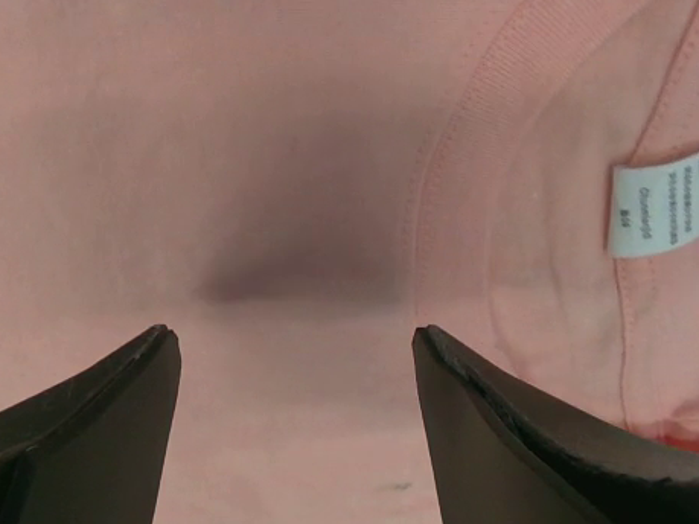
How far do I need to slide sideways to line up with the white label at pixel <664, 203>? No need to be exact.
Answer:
Right 0.10 metres.
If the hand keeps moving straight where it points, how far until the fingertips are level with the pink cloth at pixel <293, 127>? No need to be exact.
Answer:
Approximately 0.04 metres.
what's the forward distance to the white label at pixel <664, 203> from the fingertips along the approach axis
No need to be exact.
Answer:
Approximately 0.04 metres.
